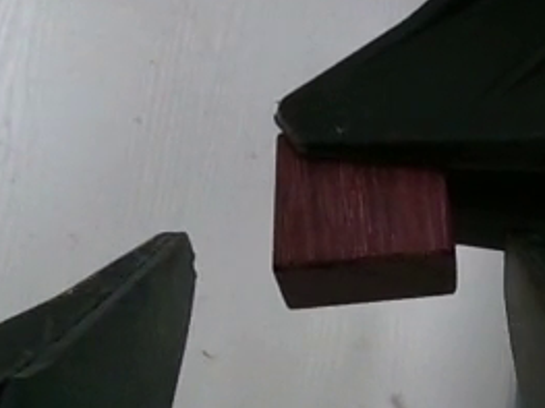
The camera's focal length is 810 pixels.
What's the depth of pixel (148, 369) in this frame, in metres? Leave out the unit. 0.124
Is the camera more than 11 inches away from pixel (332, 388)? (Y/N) Y
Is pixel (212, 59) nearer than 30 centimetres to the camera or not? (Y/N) N
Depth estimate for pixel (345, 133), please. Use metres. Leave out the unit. 0.138
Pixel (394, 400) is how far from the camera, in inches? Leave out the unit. 17.9
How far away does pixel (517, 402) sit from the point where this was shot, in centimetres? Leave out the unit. 47.6
